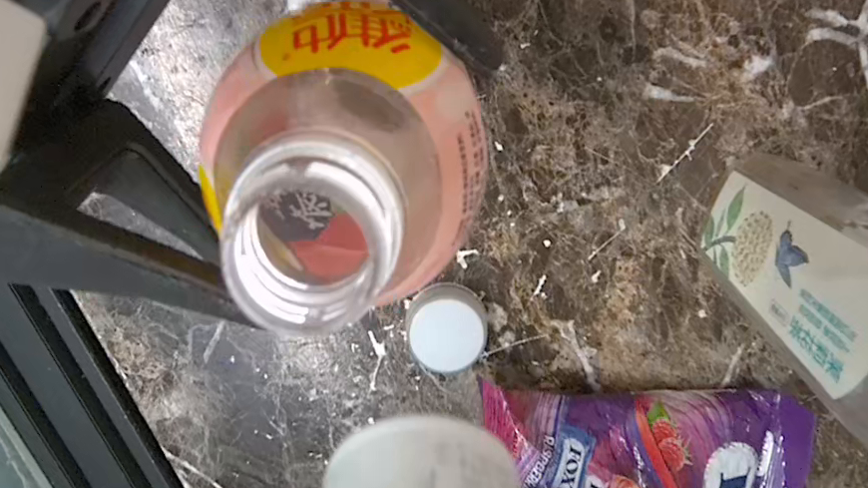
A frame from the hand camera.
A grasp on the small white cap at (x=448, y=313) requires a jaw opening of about 39 mm.
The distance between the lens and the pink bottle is 125 mm.
